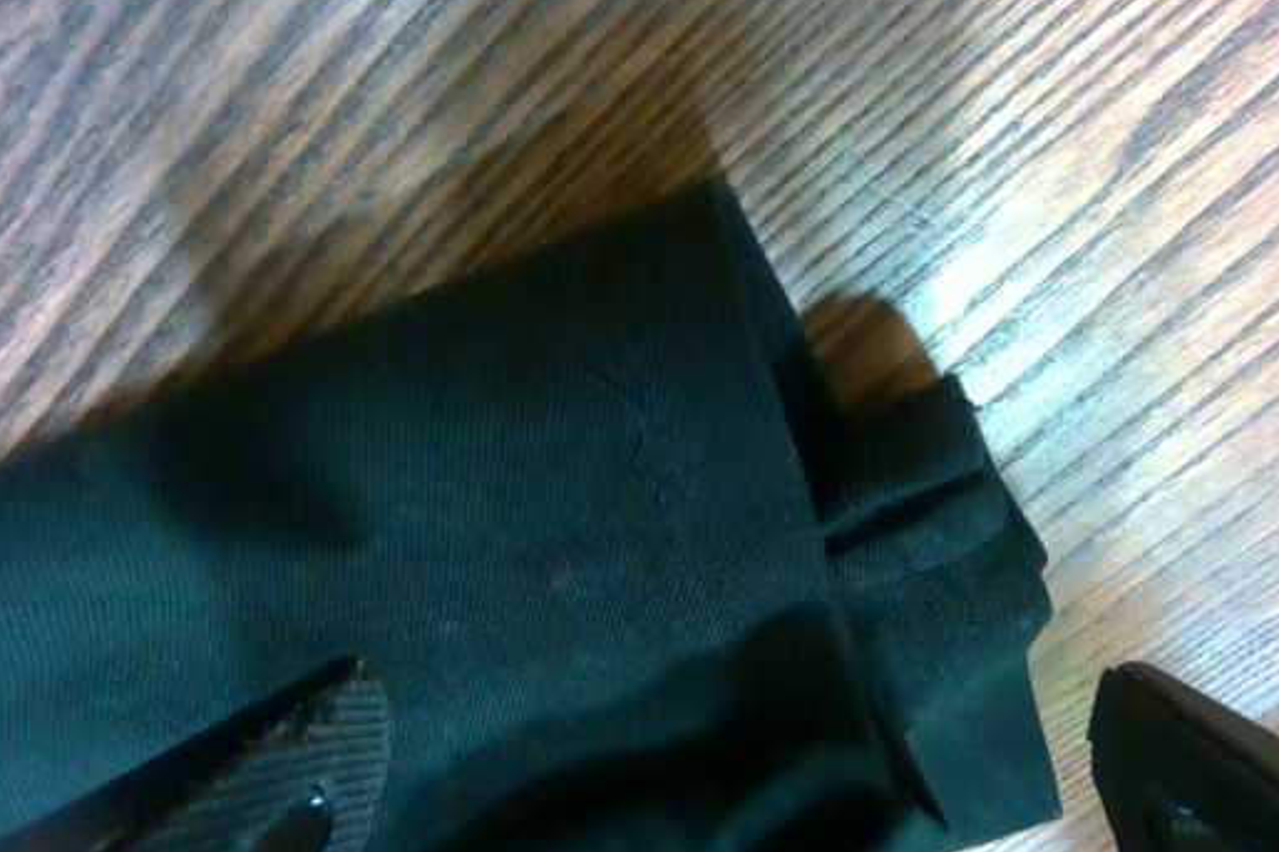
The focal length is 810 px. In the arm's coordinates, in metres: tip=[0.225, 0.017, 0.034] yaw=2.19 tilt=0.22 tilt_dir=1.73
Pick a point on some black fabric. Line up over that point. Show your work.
Black fabric: at (537, 495)
Where the gripper would land: (701, 554)
Error right in the picture ≈ -0.022 m
Error up in the picture ≈ 0.011 m
Picture right, in the arm's axes = (cos(yaw), sin(yaw)) = (cos(2.19), sin(2.19)) = (-0.580, 0.814)
Picture up, in the arm's axes = (-sin(yaw), cos(yaw)) = (-0.814, -0.580)
Move = error right × picture right + error up × picture up = -0.022 × (-0.580, 0.814) + 0.011 × (-0.814, -0.580) = (0.004, -0.024) m
New position = tip + move = (0.225, 0.017) + (0.004, -0.024) = (0.229, -0.007) m
Distance to move = √(0.004² + (-0.024)²) = 0.024 m
Lined up to begin with (within 0.02 m)? 0.024 ≥ 0.02, so no
